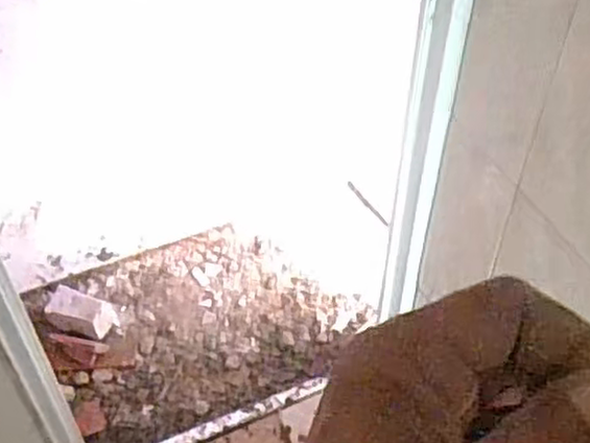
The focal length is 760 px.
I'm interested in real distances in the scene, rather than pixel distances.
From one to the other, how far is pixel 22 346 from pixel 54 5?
1.494 meters

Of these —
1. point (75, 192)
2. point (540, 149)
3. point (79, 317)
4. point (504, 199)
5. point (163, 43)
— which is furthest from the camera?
point (163, 43)

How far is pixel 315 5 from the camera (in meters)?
2.246

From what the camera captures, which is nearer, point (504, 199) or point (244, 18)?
point (504, 199)

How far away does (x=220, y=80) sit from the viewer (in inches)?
85.71

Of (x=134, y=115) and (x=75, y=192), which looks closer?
(x=75, y=192)

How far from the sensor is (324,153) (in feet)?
6.442

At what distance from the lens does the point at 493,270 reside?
41.18 inches

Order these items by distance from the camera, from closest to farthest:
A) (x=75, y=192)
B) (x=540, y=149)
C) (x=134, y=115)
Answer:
(x=540, y=149), (x=75, y=192), (x=134, y=115)

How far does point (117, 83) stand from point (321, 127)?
582 millimetres

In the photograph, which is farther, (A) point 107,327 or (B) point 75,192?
(B) point 75,192

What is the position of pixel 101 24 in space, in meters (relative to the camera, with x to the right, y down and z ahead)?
(-0.570, -0.581, 2.262)

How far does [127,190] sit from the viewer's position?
72.58 inches

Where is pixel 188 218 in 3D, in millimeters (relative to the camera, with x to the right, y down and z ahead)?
(-256, -6, 1843)

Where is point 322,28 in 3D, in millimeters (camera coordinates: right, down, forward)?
(79, -561, 2226)

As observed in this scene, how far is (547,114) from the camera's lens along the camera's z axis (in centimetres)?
86.6

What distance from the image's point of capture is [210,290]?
172.6cm

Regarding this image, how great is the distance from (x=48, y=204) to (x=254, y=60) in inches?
29.99

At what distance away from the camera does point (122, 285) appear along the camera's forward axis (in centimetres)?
172.3

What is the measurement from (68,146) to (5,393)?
1.024 metres

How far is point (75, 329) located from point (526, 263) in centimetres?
100.5

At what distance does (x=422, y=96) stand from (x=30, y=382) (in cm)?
68.0

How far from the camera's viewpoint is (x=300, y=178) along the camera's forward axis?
192.4 cm
